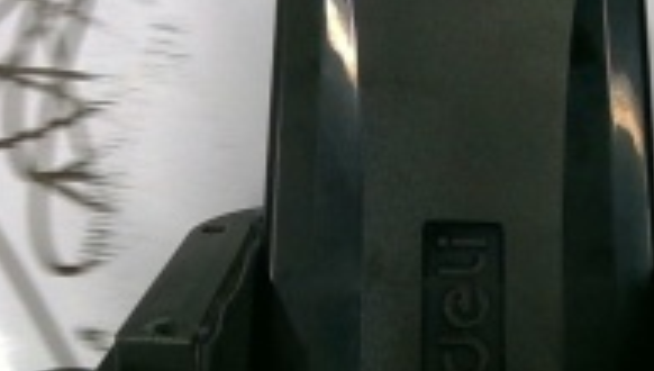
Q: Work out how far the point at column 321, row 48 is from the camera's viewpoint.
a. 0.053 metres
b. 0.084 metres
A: b.
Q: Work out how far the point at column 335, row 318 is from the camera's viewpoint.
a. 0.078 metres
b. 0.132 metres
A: a.
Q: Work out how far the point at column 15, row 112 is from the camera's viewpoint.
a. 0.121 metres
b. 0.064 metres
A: a.
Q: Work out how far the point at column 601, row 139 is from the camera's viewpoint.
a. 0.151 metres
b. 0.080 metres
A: b.
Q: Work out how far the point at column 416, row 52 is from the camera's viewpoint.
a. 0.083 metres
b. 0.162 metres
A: a.
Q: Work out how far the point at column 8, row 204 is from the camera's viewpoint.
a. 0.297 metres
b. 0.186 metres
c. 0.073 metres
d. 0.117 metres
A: d.
